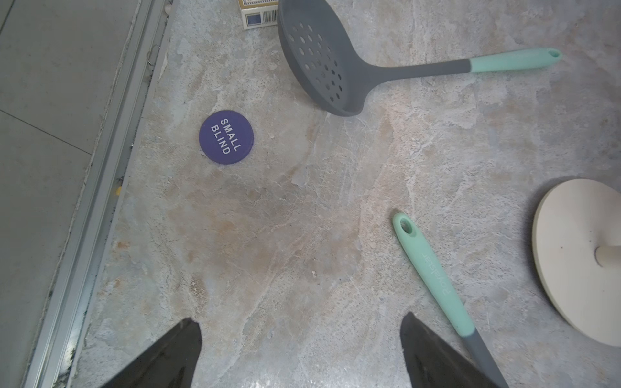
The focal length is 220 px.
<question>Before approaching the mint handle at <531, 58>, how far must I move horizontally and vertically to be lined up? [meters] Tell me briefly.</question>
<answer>0.241 m to the right and 0.112 m up, roughly.</answer>
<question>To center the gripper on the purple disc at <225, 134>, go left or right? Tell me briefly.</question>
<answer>Left, I think.</answer>
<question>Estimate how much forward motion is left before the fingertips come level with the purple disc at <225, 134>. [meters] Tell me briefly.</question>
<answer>Still 0.135 m.</answer>
